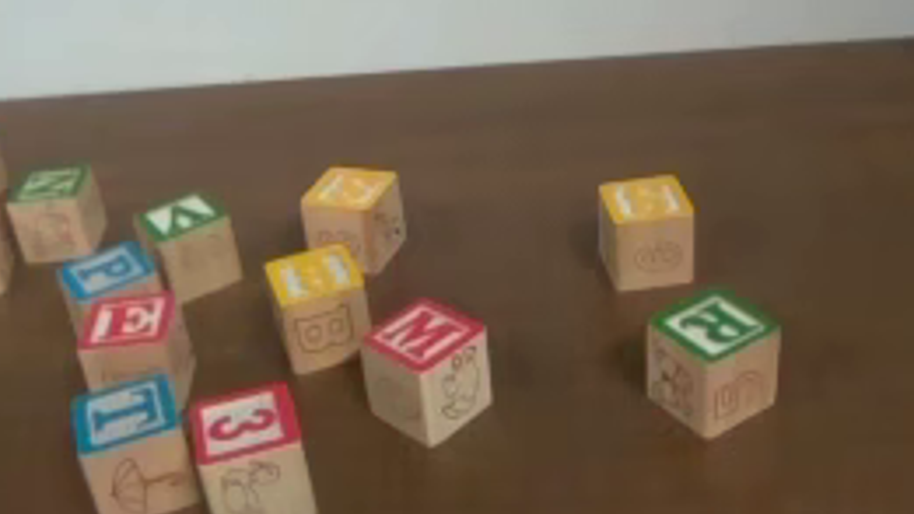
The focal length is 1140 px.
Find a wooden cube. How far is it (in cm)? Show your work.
Location: (428, 379)
Endpoints: (419, 302), (433, 445)
Span in the image = sqrt((433 - 419)^2 + (445 - 302)^2) = 144 px
Real span ≈ 4.6 cm
Distance = focal length * real span / span in the image = 1140 * 4.6 / 144 = 36.4 cm
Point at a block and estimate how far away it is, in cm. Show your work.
Location: (716, 337)
Endpoints: (712, 291), (712, 435)
Span in the image = 435 - 291 = 144 px
Real span ≈ 4.5 cm
Distance = focal length * real span / span in the image = 1140 * 4.5 / 144 = 35.6 cm
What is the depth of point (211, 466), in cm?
32.4
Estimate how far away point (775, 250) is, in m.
0.444
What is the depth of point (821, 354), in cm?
38.5
